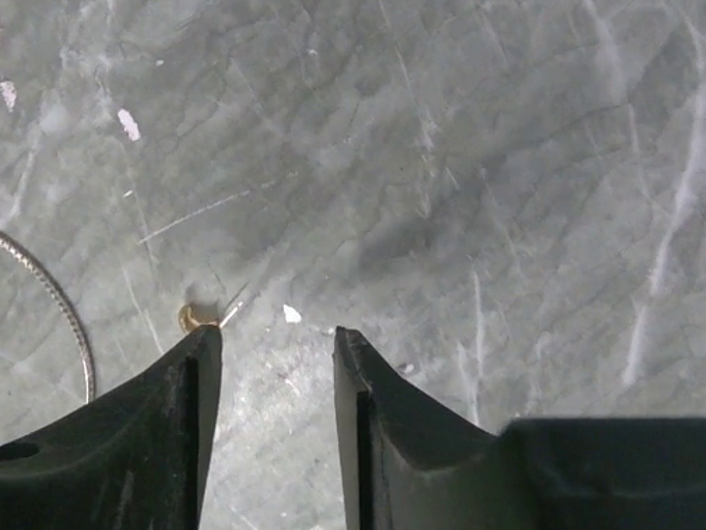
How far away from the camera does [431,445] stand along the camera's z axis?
76mm

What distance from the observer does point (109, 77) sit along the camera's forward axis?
0.482ft

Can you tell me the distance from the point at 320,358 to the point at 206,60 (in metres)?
0.09

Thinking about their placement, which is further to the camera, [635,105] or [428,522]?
[635,105]

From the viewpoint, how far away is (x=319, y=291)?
0.554 ft

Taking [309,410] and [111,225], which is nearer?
[111,225]

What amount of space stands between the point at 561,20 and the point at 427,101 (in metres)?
0.04

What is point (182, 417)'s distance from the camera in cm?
10.9

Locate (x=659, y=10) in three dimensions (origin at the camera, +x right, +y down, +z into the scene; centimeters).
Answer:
(7.0, -5.9, 14.6)

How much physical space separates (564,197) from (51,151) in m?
0.13

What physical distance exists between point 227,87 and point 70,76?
4.0 centimetres

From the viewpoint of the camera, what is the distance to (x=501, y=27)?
0.479ft

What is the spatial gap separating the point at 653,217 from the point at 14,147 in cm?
16.8

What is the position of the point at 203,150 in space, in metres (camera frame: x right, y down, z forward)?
(-0.039, -0.030, 0.154)

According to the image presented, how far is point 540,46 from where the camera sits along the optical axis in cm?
14.8

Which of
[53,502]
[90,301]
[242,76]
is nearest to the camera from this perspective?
[53,502]

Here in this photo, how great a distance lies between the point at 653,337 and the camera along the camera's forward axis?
176mm

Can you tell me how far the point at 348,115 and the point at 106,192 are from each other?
67 mm

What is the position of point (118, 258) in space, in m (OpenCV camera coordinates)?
(-0.066, -0.002, 0.164)

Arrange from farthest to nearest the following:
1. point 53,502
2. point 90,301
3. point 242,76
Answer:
point 90,301 > point 242,76 > point 53,502

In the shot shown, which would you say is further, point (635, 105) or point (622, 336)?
point (622, 336)

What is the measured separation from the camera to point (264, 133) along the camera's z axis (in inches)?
6.03

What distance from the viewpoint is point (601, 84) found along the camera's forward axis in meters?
0.15
